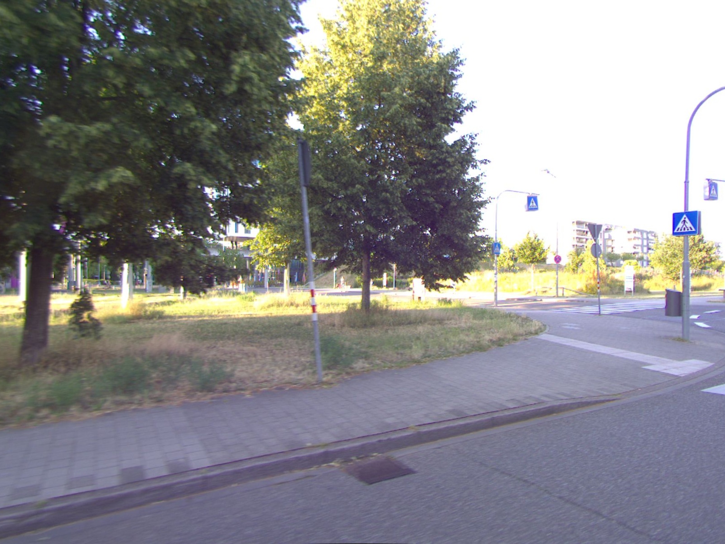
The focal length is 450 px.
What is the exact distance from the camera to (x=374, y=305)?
553 inches

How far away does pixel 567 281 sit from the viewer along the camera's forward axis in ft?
124

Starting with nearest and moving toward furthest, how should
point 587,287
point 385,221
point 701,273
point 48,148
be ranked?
point 48,148 → point 385,221 → point 587,287 → point 701,273

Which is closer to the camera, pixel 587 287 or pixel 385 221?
pixel 385 221

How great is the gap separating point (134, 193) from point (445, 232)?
9.57 metres

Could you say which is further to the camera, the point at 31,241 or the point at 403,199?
the point at 403,199

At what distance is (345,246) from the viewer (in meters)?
15.5

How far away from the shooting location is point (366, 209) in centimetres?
1275

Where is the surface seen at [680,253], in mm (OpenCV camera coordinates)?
(31347, -1741, 43971)

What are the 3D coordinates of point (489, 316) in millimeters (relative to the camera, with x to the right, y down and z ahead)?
(4247, 1421, 14963)

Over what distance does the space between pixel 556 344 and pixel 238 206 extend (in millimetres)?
7082

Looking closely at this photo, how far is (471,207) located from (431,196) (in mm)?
1305

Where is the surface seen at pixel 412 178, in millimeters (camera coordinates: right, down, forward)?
(1358, -2423, 12103)

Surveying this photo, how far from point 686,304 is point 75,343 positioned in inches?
964

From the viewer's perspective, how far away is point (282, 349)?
8.55 m

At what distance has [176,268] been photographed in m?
7.61

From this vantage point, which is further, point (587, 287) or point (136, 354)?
point (587, 287)

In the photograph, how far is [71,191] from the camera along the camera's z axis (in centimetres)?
470

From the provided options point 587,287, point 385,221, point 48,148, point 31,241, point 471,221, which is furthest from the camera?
point 587,287

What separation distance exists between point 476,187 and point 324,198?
472 centimetres

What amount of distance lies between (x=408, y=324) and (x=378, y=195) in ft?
11.5

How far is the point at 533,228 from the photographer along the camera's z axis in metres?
37.9

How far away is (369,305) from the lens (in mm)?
14170
